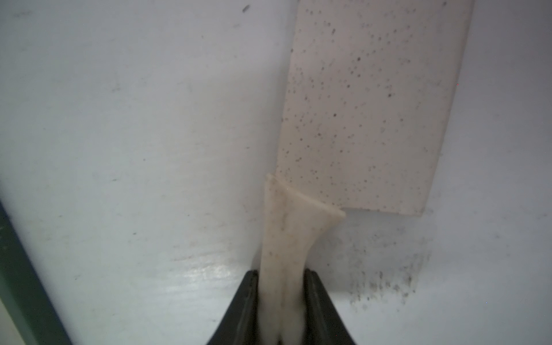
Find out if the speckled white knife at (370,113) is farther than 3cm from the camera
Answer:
yes
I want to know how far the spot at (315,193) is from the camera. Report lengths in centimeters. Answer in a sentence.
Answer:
From the viewpoint of this photo, the spot at (315,193) is 8.1cm away.
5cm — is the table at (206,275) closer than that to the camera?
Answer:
no
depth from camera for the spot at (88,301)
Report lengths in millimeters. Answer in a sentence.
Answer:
The spot at (88,301) is at a depth of 95mm.
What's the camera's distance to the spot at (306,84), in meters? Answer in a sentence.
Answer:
The distance between the lens and the spot at (306,84) is 0.077m.
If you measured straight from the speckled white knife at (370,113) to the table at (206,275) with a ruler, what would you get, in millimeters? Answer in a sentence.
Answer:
The 3D distance between the speckled white knife at (370,113) and the table at (206,275) comes to 99mm.
